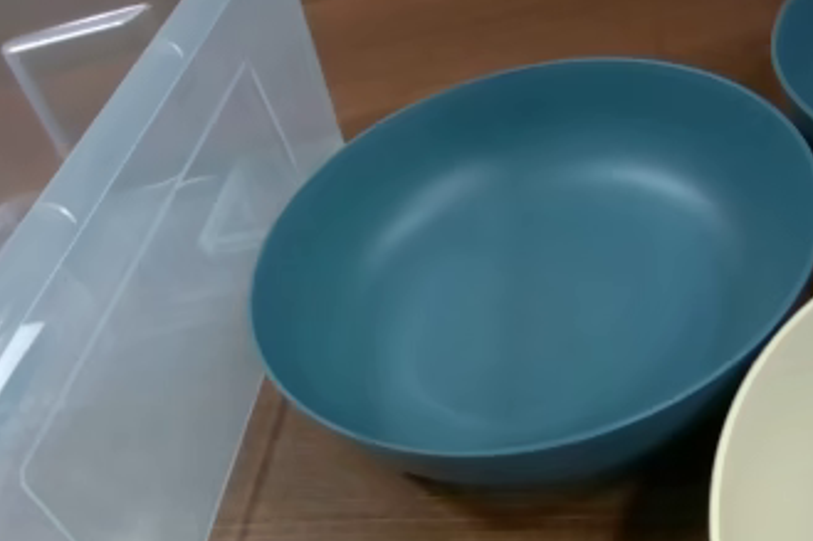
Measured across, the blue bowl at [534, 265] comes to 19.4 cm.
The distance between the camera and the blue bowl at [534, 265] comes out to 33.4 cm.
